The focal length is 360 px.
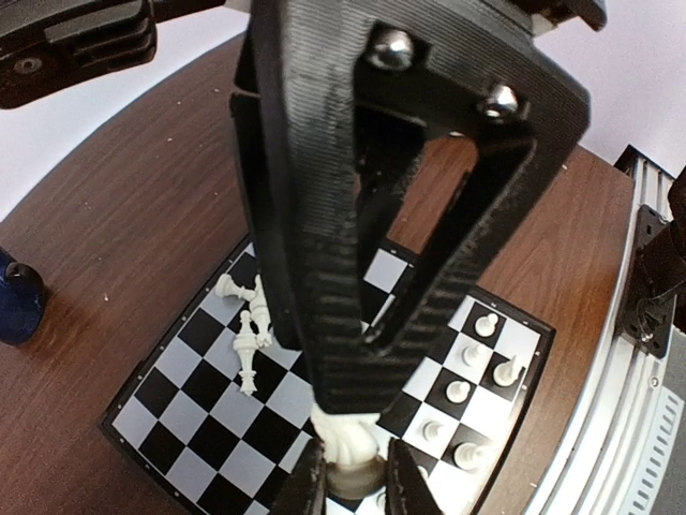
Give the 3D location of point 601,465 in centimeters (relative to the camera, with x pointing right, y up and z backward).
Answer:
(21.3, -16.8, -22.6)

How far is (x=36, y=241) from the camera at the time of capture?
33.7cm

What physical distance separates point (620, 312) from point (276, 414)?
330 millimetres

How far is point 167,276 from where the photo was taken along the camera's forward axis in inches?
12.37

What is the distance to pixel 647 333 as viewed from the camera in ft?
0.891

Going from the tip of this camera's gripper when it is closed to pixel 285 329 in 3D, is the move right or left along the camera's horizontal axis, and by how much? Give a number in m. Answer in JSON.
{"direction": "left", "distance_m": 0.021}

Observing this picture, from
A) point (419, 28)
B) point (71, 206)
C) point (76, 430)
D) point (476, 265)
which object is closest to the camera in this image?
point (419, 28)

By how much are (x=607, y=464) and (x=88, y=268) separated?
539 millimetres

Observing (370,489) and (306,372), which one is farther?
(306,372)

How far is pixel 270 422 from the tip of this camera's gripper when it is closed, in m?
0.169

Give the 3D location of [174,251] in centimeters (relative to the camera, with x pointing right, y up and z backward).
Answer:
(-17.7, 1.6, -32.8)

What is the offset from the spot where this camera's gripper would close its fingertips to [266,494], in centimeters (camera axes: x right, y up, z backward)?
(-6.1, -10.5, -12.1)

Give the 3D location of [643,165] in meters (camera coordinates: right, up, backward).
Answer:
(0.434, 0.152, -0.404)

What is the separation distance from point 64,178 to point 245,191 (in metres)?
0.485

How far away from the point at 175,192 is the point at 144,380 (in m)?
0.211

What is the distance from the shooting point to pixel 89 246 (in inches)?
13.07

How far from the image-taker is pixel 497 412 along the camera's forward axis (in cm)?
24.1

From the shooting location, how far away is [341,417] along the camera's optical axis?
84 mm

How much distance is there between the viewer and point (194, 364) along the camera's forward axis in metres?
0.259

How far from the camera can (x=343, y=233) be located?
0.053m

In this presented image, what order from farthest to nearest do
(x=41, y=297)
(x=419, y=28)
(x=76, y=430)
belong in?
(x=41, y=297) > (x=76, y=430) > (x=419, y=28)

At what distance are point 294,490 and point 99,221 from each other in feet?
1.356

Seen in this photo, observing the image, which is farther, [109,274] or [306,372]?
[109,274]

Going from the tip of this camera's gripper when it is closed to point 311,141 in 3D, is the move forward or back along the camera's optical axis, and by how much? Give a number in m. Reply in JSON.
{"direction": "back", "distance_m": 0.047}

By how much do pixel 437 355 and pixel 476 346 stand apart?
0.032 meters

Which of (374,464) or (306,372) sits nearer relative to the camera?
(374,464)

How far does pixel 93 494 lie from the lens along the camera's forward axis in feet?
0.698
